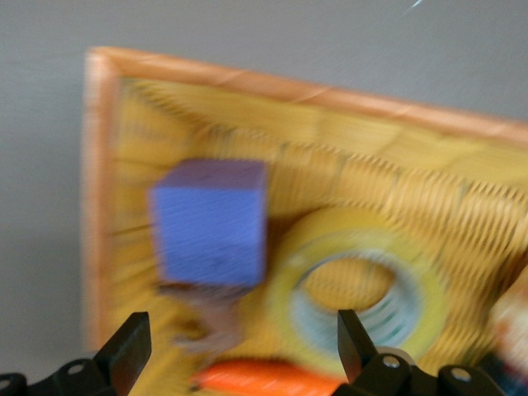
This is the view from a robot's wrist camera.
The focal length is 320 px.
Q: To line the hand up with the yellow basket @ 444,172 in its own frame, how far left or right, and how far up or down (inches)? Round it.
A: Right 5 in and up 3 in
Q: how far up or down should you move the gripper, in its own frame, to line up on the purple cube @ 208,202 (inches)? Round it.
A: Up 2 in
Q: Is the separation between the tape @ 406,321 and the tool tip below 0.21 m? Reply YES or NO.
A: YES
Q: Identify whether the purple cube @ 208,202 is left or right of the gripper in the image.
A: Left
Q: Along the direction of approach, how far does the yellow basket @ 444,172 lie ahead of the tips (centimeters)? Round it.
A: Around 5 cm
